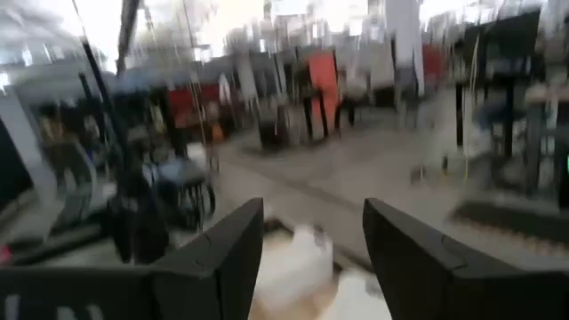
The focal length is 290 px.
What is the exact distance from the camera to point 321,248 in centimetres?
64.5

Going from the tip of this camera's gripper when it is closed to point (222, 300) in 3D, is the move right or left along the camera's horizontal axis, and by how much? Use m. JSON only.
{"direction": "left", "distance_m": 0.024}

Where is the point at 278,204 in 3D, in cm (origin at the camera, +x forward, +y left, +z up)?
(264.2, 8.0, -39.7)

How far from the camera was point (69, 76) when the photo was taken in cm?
260.8

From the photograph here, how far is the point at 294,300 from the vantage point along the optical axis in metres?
0.587

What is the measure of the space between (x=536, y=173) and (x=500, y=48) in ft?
3.163

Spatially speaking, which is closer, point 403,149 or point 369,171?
point 369,171

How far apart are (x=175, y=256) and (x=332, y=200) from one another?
2.538m

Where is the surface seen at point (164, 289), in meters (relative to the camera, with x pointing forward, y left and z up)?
(0.037, 0.016, -0.017)

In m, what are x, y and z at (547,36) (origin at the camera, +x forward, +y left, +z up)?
(1.930, -1.761, 0.846)

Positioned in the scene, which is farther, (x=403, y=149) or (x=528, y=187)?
(x=403, y=149)

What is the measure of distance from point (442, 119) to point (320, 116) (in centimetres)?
147.1

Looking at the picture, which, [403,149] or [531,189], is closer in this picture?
[531,189]

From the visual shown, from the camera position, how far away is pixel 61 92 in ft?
8.665

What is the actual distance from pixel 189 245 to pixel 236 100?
12.850 feet

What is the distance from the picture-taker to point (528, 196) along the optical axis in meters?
2.132

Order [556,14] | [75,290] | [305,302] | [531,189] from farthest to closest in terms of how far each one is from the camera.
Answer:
[531,189] > [556,14] > [305,302] > [75,290]

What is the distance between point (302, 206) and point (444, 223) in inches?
43.69

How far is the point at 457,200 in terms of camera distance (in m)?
2.241

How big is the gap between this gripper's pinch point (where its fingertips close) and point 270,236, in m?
0.737

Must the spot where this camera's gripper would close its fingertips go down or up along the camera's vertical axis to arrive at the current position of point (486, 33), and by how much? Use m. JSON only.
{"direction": "up", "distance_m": 0.995}

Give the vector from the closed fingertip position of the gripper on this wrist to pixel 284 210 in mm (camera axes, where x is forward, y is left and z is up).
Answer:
(2409, 32, -406)

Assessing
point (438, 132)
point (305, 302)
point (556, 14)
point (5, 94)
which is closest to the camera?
point (305, 302)

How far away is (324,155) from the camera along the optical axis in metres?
3.621

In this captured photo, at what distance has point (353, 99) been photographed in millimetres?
3580

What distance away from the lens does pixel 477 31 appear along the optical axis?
2211 mm

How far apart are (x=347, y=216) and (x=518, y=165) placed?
1693 millimetres
